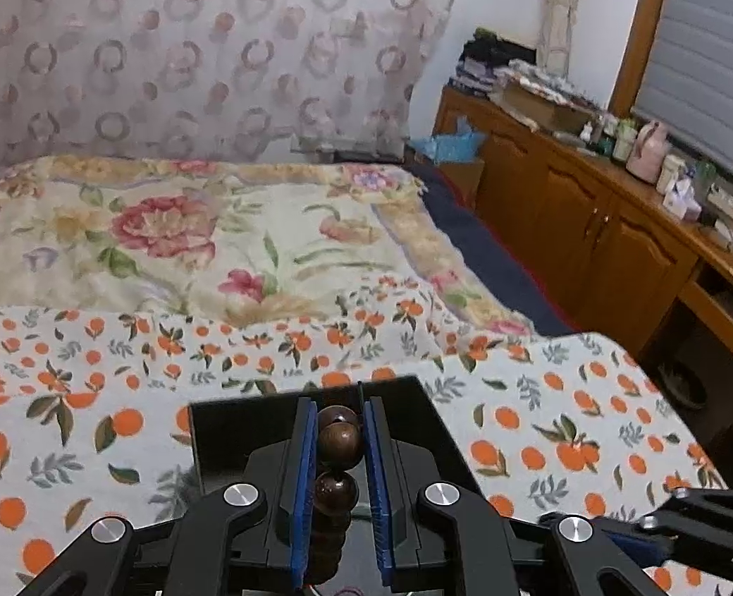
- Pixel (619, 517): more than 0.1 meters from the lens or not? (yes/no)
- Yes.
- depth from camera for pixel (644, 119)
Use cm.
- Estimated at 152.6 centimeters.
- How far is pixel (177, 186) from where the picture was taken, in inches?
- Around 42.1 inches.
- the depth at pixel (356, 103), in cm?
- Roughly 193.5 centimeters from the viewpoint.
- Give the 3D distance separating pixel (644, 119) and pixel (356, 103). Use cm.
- Estimated: 136.1 centimeters.
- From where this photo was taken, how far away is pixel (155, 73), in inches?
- 59.1 inches or so.
